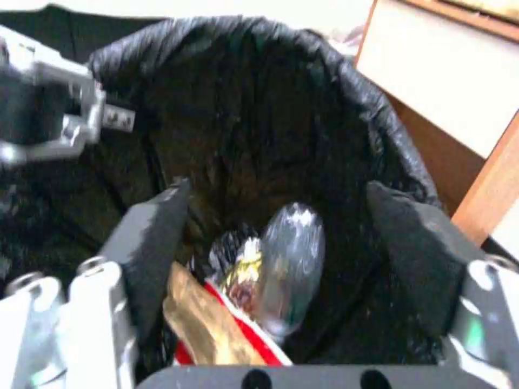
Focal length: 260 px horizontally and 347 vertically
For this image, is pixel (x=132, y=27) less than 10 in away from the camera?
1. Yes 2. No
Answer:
2. No
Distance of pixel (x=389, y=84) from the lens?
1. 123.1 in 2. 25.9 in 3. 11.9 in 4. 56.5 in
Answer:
2. 25.9 in
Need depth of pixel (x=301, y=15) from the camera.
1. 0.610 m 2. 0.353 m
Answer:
1. 0.610 m
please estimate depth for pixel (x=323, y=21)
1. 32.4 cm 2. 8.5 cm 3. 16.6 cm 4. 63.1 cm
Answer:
4. 63.1 cm
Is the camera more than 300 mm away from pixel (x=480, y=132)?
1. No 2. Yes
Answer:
2. Yes
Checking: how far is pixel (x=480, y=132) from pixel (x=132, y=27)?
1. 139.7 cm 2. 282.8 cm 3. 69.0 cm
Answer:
3. 69.0 cm
